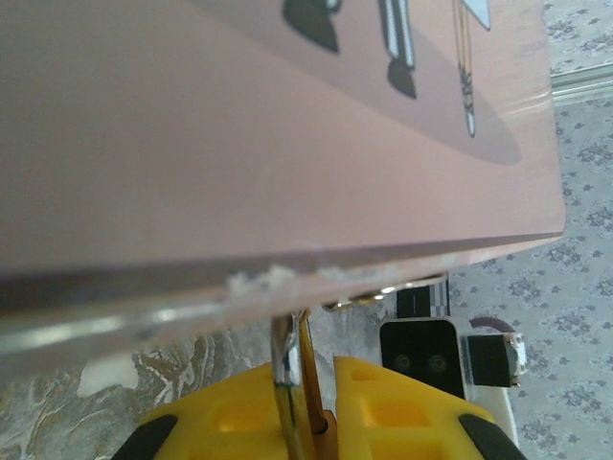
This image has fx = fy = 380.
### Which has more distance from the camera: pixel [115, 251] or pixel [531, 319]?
pixel [531, 319]

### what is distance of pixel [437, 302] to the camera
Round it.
50 cm

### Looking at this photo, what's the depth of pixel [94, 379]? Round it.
12 cm

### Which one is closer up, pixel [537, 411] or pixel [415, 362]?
pixel [415, 362]

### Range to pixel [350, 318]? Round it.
32 cm

